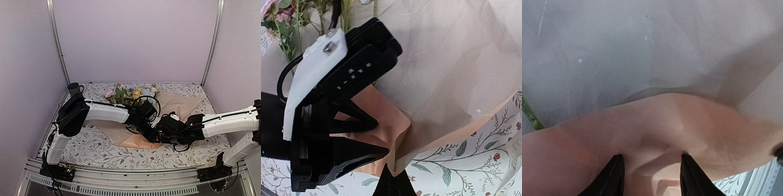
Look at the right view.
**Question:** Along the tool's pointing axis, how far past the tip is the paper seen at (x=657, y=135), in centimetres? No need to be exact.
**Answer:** 1 cm

